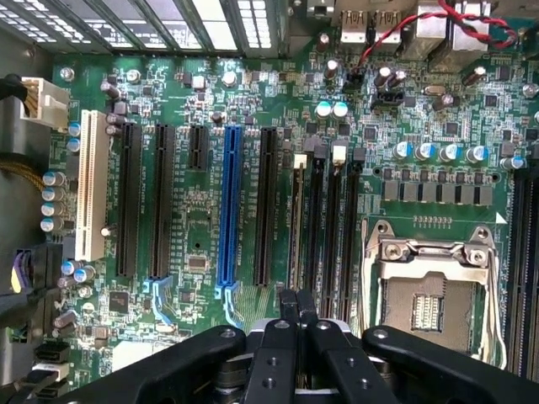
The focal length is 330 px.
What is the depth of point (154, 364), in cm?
8.5
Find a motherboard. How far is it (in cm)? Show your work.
Location: (220, 184)
Opposite edges: (47, 217), (512, 194)
Size in pixels = sqrt((512 - 47)^2 + (217 - 194)^2) = 466 px
Actual size ≈ 27.1 cm
Distance = focal length * actual size / size in pixels = 330 * 27.1 / 466 = 19.2 cm
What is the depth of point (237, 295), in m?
0.20
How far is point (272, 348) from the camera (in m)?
0.09
